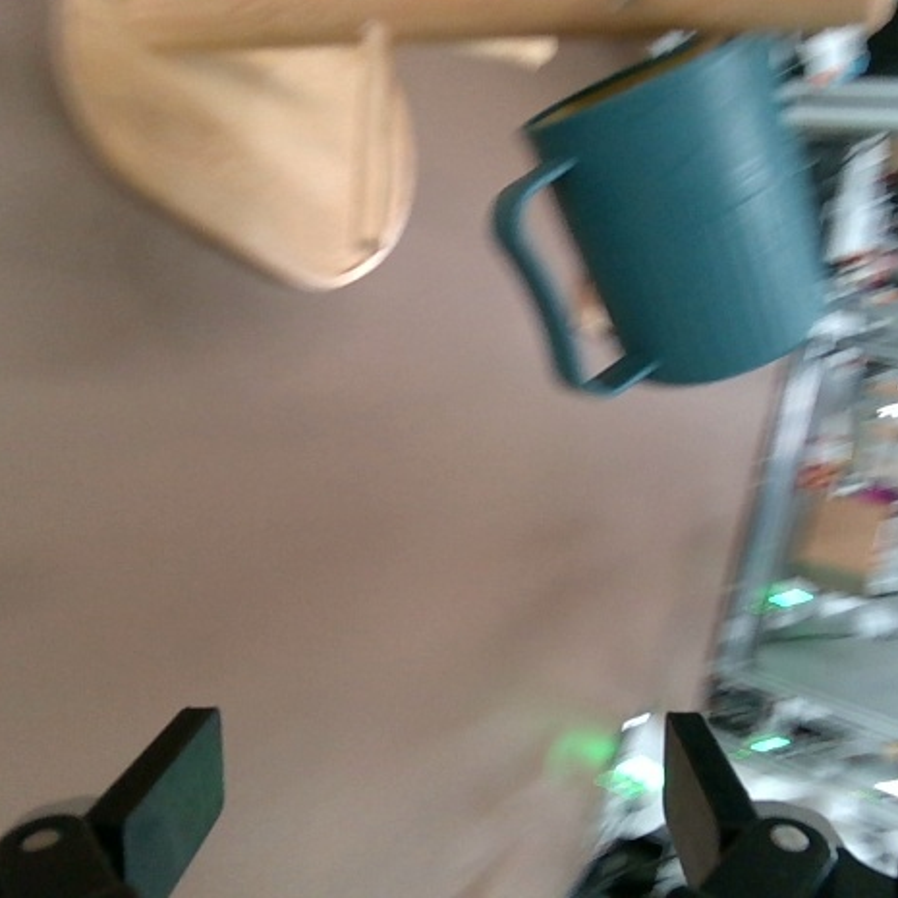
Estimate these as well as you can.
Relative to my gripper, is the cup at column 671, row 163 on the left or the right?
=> I'm going with right.
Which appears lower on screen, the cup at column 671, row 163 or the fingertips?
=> The fingertips are lower in the shot.
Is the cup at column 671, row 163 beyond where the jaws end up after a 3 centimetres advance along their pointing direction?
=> yep
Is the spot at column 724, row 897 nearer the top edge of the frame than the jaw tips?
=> Nope.
